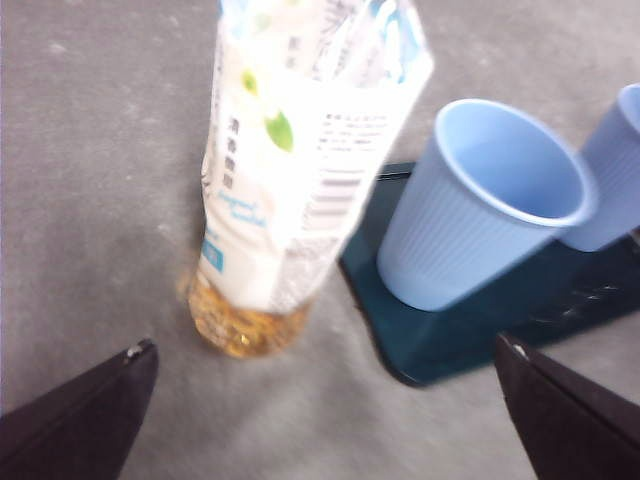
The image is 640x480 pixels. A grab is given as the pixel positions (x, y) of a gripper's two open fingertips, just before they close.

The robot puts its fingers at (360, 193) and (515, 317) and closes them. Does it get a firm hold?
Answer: No

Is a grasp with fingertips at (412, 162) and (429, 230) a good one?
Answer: No

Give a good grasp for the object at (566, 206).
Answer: [[395, 164], [539, 275]]

